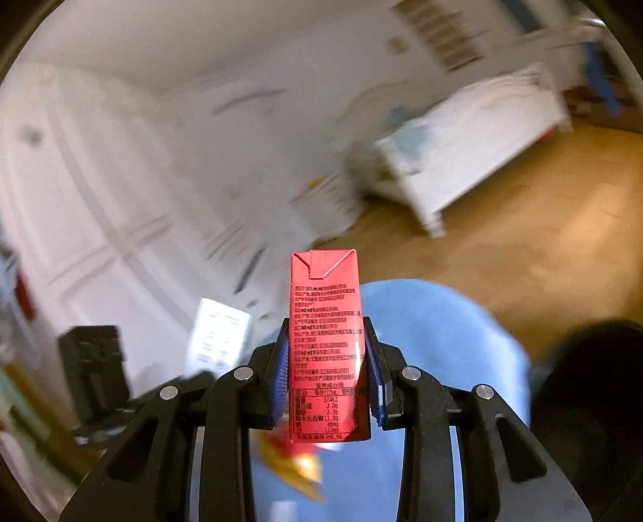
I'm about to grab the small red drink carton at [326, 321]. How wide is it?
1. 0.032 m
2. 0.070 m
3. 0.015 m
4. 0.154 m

1.

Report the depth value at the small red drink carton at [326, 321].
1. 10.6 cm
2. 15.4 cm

1.

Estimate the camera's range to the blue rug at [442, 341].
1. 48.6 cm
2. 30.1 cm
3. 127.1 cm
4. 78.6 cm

2.

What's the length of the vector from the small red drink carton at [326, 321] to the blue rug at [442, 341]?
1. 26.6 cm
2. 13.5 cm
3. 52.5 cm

1.

